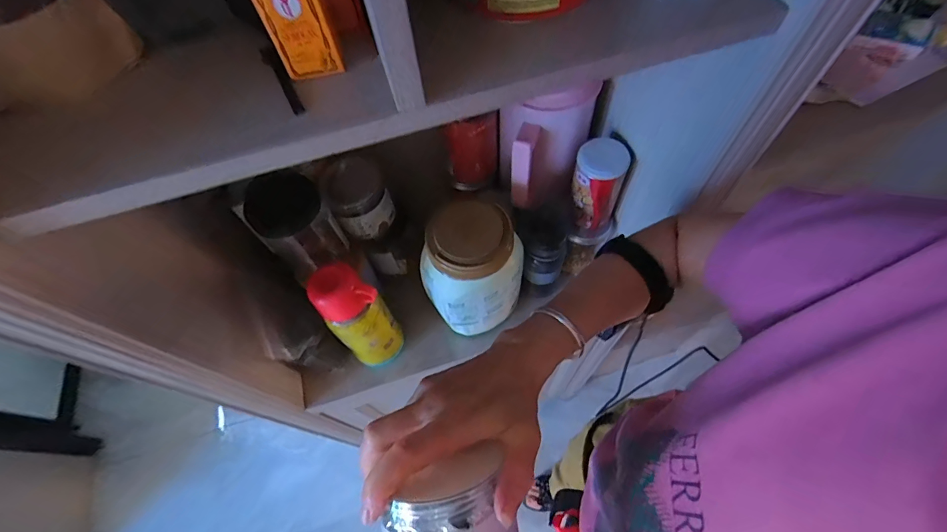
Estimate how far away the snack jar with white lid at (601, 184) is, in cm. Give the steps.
Opposite edges: (615, 139), (581, 230)
Real size ≈ 13.4 cm
Size in the image = sqrt((615 - 581)^2 + (230 - 139)^2) = 97 px
Focal length ≈ 410 px
Depth = focal length * real size / size in the image = 410 * 13.4 / 97 = 56.6 cm
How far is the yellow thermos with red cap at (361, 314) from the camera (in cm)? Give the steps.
Opposite edges: (322, 266), (389, 360)
Real size ≈ 15.8 cm
Size in the image = sqrt((389 - 322)^2 + (360 - 266)^2) = 115 px
Depth = focal length * real size / size in the image = 410 * 15.8 / 115 = 56.3 cm
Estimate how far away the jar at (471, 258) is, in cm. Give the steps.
Opposite edges: (471, 198), (471, 336)
Real size ≈ 19.2 cm
Size in the image = 336 - 198 = 138 px
Depth = focal length * real size / size in the image = 410 * 19.2 / 138 = 57.0 cm
